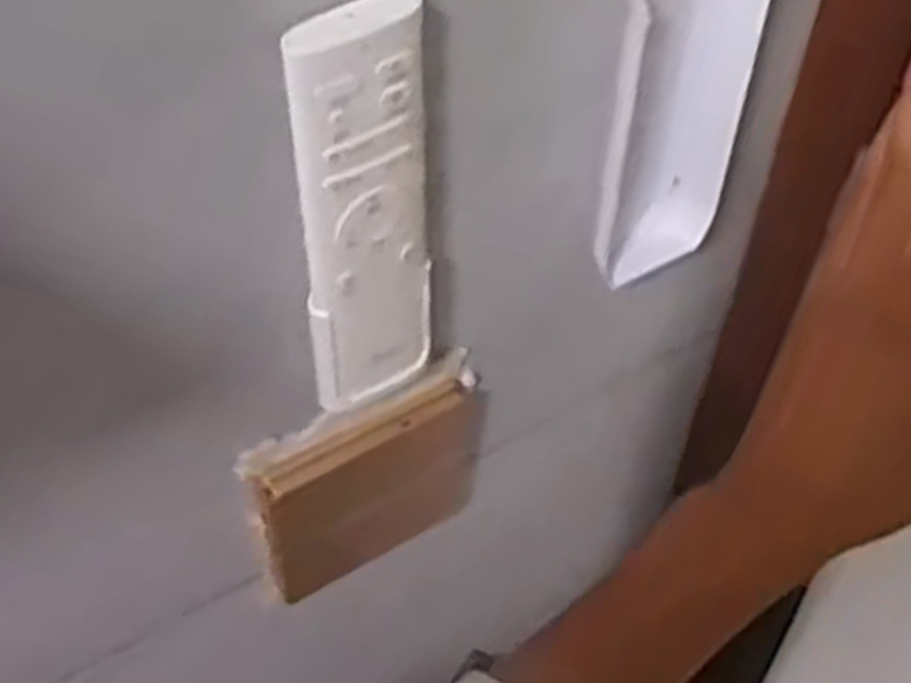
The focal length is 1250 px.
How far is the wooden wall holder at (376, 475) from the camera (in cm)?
48.9
